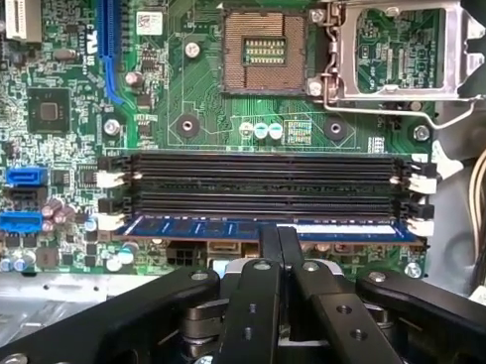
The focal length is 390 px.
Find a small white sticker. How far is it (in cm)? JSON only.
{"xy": [148, 20], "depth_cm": 19.4}
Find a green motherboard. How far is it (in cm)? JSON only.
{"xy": [221, 48], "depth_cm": 19.3}
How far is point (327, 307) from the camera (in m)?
0.09
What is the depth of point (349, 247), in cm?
19.6
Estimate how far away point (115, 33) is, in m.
0.19
